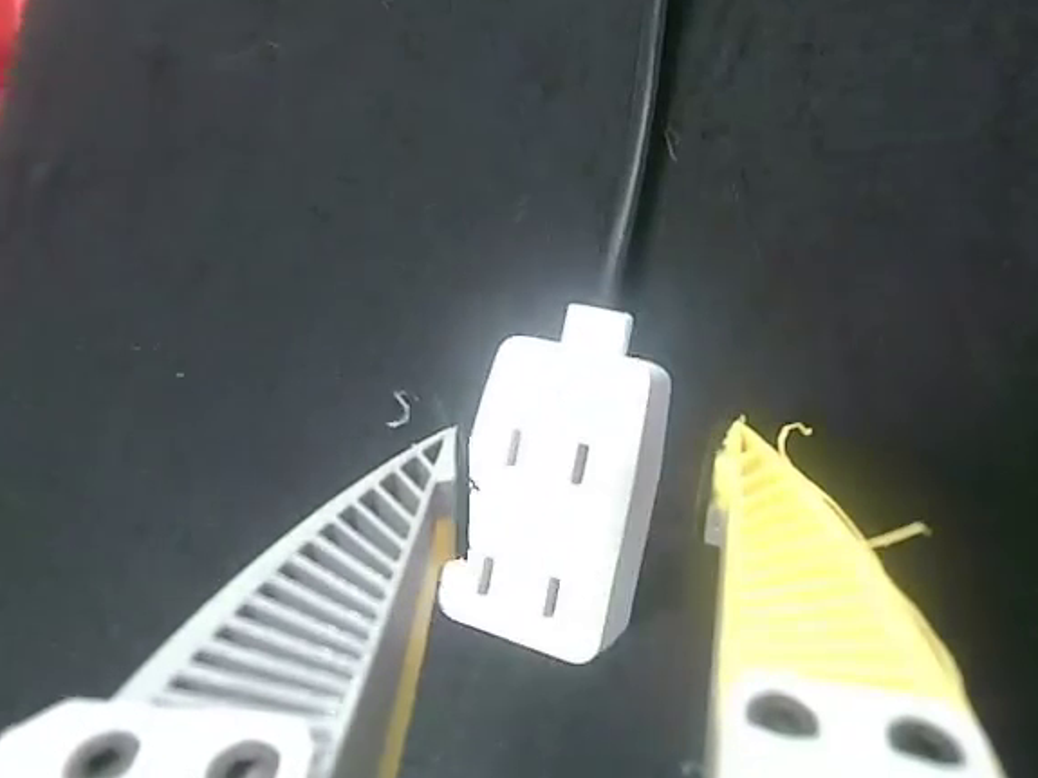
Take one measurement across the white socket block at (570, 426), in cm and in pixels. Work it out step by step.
Physical size: about 5.6 cm
Endpoints: (526, 647), (595, 307)
Apparent size = sqrt((595 - 526)^2 + (647 - 307)^2) = 347 px
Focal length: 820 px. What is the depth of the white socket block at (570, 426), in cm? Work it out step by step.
Distance = focal length * physical size / apparent size = 820 * 5.6 / 347 = 13.2 cm
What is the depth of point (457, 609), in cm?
12.6
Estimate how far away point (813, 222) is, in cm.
13.4
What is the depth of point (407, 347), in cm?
16.3
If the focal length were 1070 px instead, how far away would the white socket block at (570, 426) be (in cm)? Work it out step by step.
Distance = focal length * physical size / apparent size = 1070 * 5.6 / 347 = 17.3 cm
